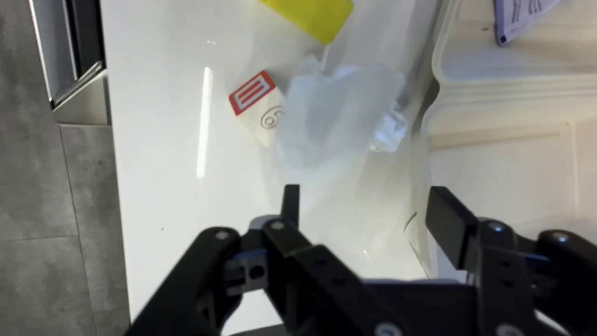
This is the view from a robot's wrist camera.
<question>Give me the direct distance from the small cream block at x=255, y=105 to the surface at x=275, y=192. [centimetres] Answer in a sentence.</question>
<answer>A straight line from the small cream block at x=255, y=105 to the surface at x=275, y=192 would be 8.1 cm long.</answer>
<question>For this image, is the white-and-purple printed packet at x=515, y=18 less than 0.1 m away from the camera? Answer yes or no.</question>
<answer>No</answer>
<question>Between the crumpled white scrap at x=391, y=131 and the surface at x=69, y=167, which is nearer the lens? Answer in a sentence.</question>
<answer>Between the surface at x=69, y=167 and the crumpled white scrap at x=391, y=131, the one closer to the camera is the crumpled white scrap at x=391, y=131.</answer>
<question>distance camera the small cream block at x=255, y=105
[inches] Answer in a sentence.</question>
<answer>The distance from the camera to the small cream block at x=255, y=105 is 8.6 in.</answer>
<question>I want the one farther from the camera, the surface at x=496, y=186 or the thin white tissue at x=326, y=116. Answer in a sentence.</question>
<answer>Of the two, the surface at x=496, y=186 and the thin white tissue at x=326, y=116, the farther is the surface at x=496, y=186.</answer>
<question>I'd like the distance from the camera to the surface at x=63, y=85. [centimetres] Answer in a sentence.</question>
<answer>The surface at x=63, y=85 appears at a camera distance of 21.9 cm.</answer>
